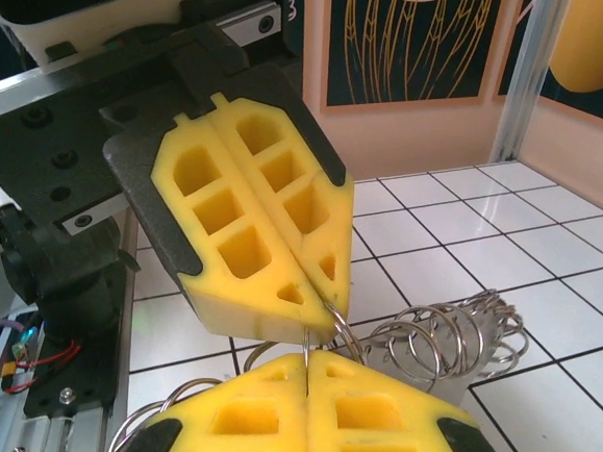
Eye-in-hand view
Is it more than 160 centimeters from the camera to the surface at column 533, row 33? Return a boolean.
False
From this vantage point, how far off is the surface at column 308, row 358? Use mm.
The distance between the lens and the surface at column 308, row 358 is 85 millimeters.
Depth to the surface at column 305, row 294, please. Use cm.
From the lens, the surface at column 305, row 294 is about 9.7 centimeters away.
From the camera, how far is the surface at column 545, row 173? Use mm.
Relative to the camera, the surface at column 545, row 173 sits at a depth of 761 millimeters.
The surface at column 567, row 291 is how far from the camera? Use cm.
Relative to the camera, the surface at column 567, row 291 sits at a depth of 48.6 centimeters.
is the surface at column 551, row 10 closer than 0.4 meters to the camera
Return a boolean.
False
